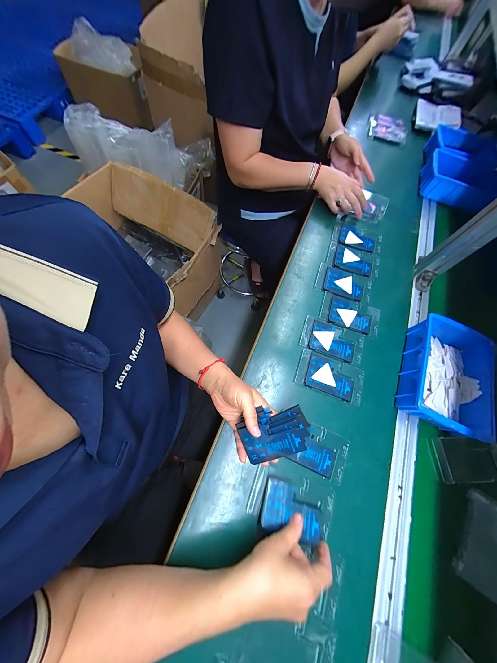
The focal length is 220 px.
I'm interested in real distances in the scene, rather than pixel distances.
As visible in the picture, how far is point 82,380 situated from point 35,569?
0.504 feet

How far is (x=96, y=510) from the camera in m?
0.225

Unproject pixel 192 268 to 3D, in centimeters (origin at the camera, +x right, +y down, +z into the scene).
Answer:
(-20.5, -23.1, 80.3)

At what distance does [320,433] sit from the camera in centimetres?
38.8

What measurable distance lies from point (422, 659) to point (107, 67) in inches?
109.00

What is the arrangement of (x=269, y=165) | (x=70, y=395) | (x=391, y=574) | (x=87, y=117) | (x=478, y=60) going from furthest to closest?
(x=87, y=117) > (x=478, y=60) > (x=269, y=165) > (x=391, y=574) > (x=70, y=395)

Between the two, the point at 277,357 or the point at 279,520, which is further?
the point at 277,357

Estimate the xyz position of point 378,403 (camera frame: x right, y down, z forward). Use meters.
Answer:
(0.245, 0.135, 0.415)

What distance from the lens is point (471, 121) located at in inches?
28.06

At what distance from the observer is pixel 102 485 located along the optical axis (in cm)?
22.7

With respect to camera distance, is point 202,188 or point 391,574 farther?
point 202,188

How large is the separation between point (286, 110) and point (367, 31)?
55.4 centimetres

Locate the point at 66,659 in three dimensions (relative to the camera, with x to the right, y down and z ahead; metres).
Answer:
(-0.186, 0.334, 0.225)

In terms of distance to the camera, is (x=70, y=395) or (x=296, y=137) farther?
(x=296, y=137)

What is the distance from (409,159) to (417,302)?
1.810 feet

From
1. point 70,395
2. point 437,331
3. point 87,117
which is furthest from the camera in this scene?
point 87,117

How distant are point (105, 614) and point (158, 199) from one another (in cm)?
109.4

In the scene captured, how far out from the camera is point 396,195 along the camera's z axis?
61.2 cm

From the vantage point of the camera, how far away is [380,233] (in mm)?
569

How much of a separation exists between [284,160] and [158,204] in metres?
0.577

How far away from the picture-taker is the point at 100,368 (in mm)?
188

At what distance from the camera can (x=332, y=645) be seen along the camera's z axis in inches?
11.39

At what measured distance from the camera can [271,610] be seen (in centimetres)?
24.9
